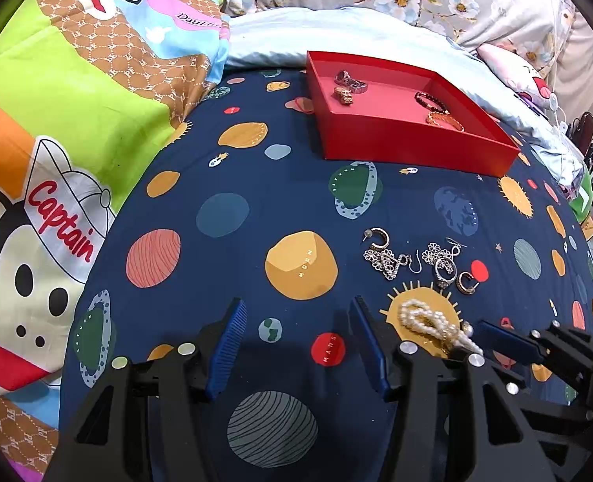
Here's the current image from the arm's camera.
From the camera's viewpoint, the farther of point 488,275 and the red box at pixel 414,144 is the red box at pixel 414,144.
Seen from the camera, point 232,70 lies at a depth of 35.0 centimeters.
When point 235,242 and point 425,343 are compared by distance to the camera, the closer is point 425,343.
Point 305,394 appears at a camera distance of 11.1 centimeters.
As the crow flies, point 405,103 to the red box at pixel 414,144 is 17.0 centimeters.
The depth offset of point 405,103 relative to point 287,170 is 9.5 centimeters.
Going straight from point 232,70 to point 425,343 covers 47.9 centimeters.
